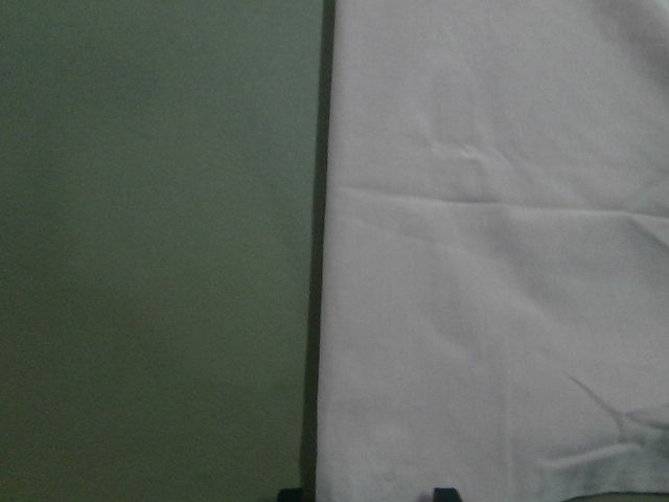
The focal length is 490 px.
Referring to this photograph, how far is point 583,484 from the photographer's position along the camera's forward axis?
0.178 metres

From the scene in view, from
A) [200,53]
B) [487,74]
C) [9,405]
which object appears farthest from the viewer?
[487,74]

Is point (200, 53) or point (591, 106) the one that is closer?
point (200, 53)

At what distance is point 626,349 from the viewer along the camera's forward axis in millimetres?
189

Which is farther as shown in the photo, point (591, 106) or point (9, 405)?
point (591, 106)

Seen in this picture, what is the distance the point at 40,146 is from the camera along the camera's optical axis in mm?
156

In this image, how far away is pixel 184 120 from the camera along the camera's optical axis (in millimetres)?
166

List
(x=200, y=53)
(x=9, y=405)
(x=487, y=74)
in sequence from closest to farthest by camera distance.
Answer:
(x=9, y=405) < (x=200, y=53) < (x=487, y=74)

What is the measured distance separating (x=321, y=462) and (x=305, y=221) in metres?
0.082

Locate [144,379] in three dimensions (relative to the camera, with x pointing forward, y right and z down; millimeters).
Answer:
(154, -60, 40)

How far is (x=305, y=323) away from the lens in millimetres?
166

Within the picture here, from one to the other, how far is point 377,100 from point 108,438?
14.6cm

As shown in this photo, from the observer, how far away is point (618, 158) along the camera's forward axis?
0.197 meters

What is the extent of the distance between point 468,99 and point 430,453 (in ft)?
0.432

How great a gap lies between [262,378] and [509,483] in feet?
0.316

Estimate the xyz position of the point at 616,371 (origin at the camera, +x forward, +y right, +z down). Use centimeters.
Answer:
(18.7, 10.8, 4.5)

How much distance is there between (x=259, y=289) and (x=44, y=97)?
94 mm

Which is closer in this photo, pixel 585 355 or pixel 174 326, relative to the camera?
pixel 174 326

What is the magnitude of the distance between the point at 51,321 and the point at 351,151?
0.373 ft

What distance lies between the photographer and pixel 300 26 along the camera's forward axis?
17.8 centimetres

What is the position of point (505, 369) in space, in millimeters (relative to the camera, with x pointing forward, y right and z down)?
(178, 62, 43)

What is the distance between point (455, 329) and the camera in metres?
0.177

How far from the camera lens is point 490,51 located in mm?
192
